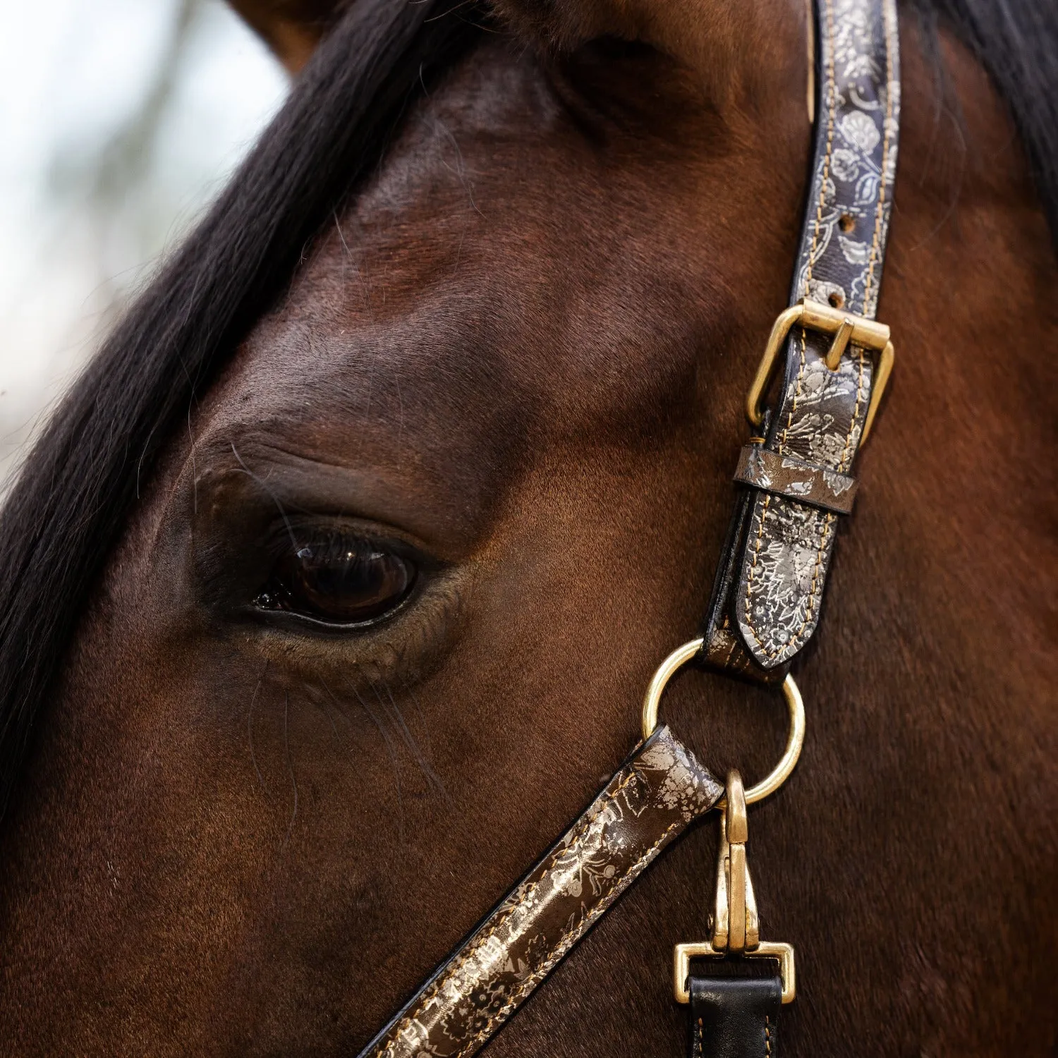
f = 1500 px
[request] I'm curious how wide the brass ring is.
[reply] 4.8 cm.
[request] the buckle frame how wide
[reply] 4.0 cm.
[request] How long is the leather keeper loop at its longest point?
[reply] 3.5 cm.
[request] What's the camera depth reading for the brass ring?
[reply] 43.8 cm.
